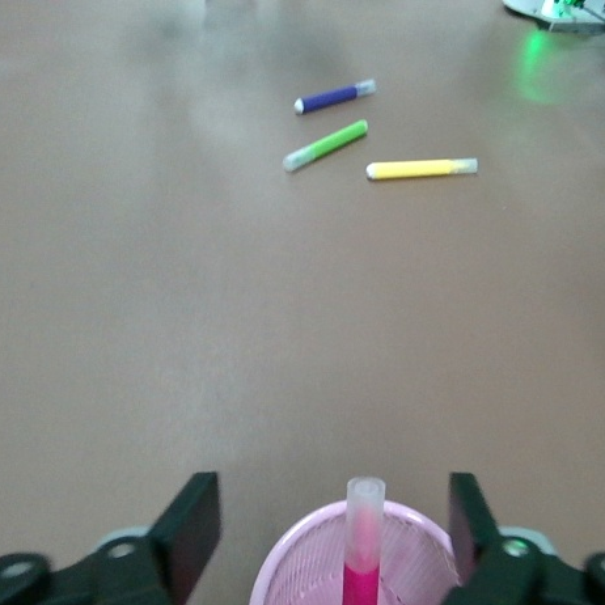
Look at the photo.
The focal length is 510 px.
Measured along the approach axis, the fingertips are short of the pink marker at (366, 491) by 4.2 centimeters.
